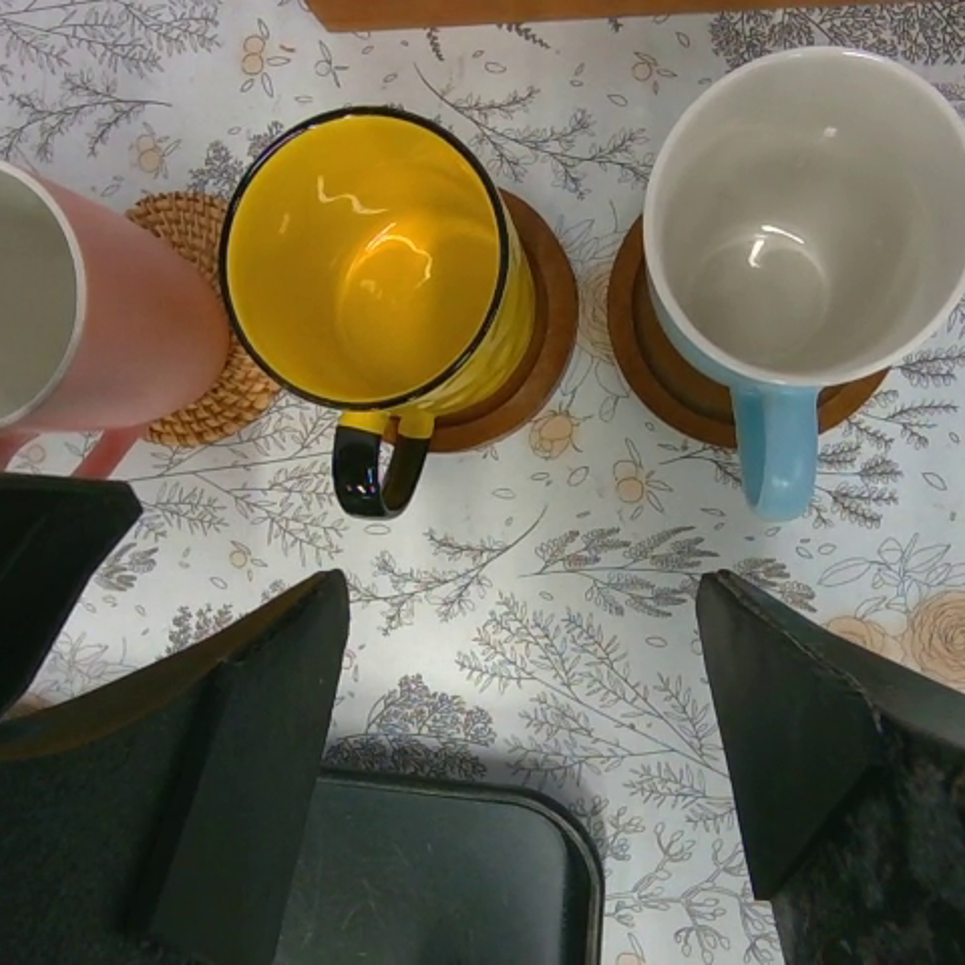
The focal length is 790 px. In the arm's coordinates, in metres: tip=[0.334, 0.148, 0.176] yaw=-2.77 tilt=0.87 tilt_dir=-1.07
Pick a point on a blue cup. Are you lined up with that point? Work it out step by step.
Blue cup: at (815, 196)
Where the gripper would land, going straight down: (592, 531)
Gap right in the image ≈ 0.076 m
Gap up in the image ≈ 0.112 m
Image right, in the arm's axes = (cos(yaw), sin(yaw)) = (cos(-2.77), sin(-2.77)) = (-0.932, -0.363)
Image up, in the arm's axes = (-sin(yaw), cos(yaw)) = (0.363, -0.932)
Move = gap right · image right + gap up · image up = 0.076 · (-0.932, -0.363) + 0.112 · (0.363, -0.932) = (-0.030, -0.132) m
New position = tip + move = (0.334, 0.148) + (-0.030, -0.132) = (0.304, 0.016) m
Distance to move = √((-0.030)² + (-0.132)²) = 0.135 m
Lined up (within 0.02 m)? 0.135 ≥ 0.02, so no
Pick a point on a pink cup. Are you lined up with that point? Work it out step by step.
Pink cup: at (33, 312)
Where the gripper would land, going straight down: (592, 531)
Gap right in the image ≈ -0.197 m
Gap up in the image ≈ 0.081 m
Image right, in the arm's axes = (cos(yaw), sin(yaw)) = (cos(-2.77), sin(-2.77)) = (-0.932, -0.363)
Image up, in the arm's axes = (-sin(yaw), cos(yaw)) = (0.363, -0.932)
Move = gap right · image right + gap up · image up = -0.197 · (-0.932, -0.363) + 0.081 · (0.363, -0.932) = (0.213, -0.004) m
New position = tip + move = (0.334, 0.148) + (0.213, -0.004) = (0.547, 0.144) m
Distance to move = √(0.213² + (-0.004)²) = 0.213 m
Lined up (within 0.02 m)? 0.213 ≥ 0.02, so no
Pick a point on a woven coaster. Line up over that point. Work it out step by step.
Woven coaster: at (185, 220)
Where the gripper would land, going straight down: (592, 531)
Gap right in the image ≈ -0.171 m
Gap up in the image ≈ 0.131 m
Image right, in the arm's axes = (cos(yaw), sin(yaw)) = (cos(-2.77), sin(-2.77)) = (-0.932, -0.363)
Image up, in the arm's axes = (-sin(yaw), cos(yaw)) = (0.363, -0.932)
Move = gap right · image right + gap up · image up = -0.171 · (-0.932, -0.363) + 0.131 · (0.363, -0.932) = (0.207, -0.060) m
New position = tip + move = (0.334, 0.148) + (0.207, -0.060) = (0.541, 0.088) m
Distance to move = √(0.207² + (-0.060)²) = 0.216 m
Already lined up (within 0.02 m)? 0.216 ≥ 0.02, so no
